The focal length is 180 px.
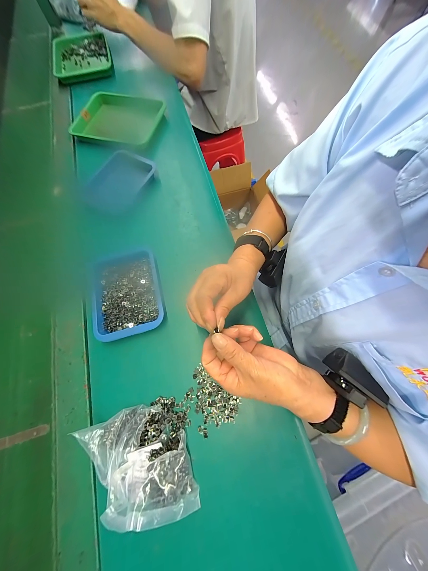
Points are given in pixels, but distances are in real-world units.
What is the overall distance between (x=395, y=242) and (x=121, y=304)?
365 millimetres

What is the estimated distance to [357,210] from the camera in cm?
18.9

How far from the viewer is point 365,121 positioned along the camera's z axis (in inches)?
7.05

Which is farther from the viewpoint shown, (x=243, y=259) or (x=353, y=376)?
(x=243, y=259)

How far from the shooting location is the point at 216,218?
15.19 inches

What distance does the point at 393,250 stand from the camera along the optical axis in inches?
6.23

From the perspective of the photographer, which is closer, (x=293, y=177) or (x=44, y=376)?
(x=293, y=177)

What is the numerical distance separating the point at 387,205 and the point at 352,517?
31.29 inches

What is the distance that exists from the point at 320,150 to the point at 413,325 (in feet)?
0.704

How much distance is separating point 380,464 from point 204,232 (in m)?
0.414

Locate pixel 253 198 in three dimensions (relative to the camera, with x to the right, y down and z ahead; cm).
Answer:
(24.3, -53.0, 112.6)

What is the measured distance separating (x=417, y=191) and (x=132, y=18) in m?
0.870

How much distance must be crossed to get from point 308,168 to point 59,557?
0.592 metres

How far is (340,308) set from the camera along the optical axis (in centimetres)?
20.5

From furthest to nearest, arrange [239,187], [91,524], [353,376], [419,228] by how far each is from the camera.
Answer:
1. [239,187]
2. [91,524]
3. [353,376]
4. [419,228]

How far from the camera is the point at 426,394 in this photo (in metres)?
0.178

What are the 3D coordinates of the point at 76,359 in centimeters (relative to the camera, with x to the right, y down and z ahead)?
(-22.6, 12.2, 30.4)

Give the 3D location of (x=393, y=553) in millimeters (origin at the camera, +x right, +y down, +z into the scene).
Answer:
(457, 682, 471)

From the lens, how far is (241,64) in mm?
663

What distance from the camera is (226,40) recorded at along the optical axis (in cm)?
59.8

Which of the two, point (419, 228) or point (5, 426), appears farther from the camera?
point (5, 426)

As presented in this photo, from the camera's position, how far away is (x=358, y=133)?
0.188m

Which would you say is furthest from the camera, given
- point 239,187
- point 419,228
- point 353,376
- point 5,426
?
point 239,187
